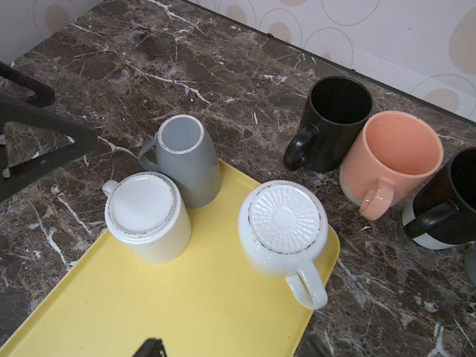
If you cut the picture in two and binned the half without the small white mug at <145, 213>, which half, right or left, did you bin?
Answer:
Right.
If one person said the black mug at <338, 106> is left of the small white mug at <145, 213> and another said the small white mug at <145, 213> is left of the black mug at <338, 106>, which claim would be wrong, the first claim or the second claim?
Answer:
The first claim.
Which way should I slide the picture under the crop box to centre the black mug at <338, 106>, right or left?
Answer:
Left.
